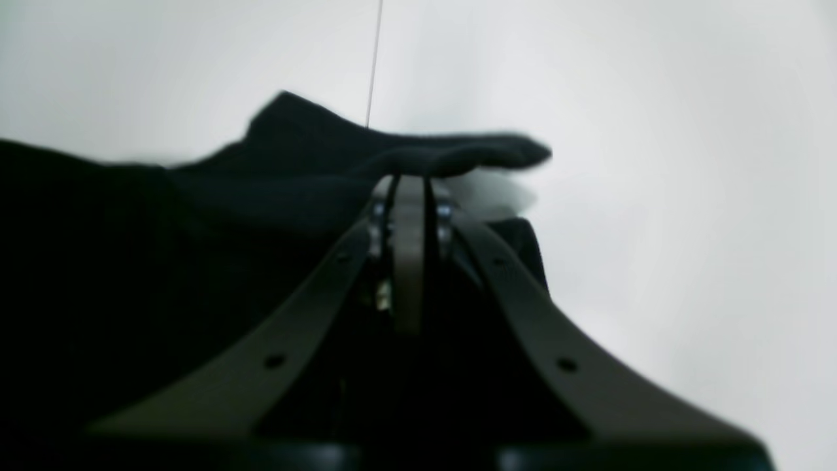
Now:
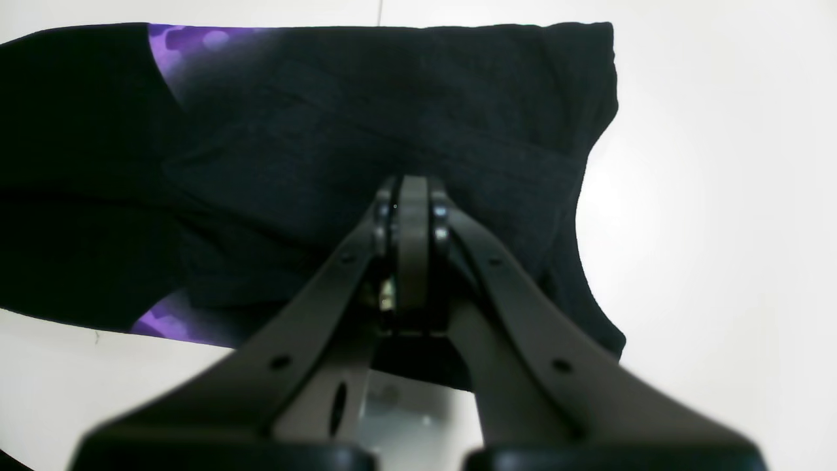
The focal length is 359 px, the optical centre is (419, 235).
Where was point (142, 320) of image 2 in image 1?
out of view
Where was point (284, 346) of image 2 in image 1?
on the gripper
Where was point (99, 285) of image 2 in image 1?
out of view
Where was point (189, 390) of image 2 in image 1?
on the gripper
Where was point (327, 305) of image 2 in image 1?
on the gripper
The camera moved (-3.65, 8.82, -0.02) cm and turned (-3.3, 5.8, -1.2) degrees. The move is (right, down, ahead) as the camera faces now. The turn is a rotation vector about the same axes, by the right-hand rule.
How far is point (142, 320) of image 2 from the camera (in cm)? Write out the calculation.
In image 1: out of view, so can't triangulate
Depth by eye ≈ 16.5 cm
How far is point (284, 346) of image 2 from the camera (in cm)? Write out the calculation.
In image 1: it moves with the camera, so can't triangulate
Depth by eye ≈ 6.2 cm
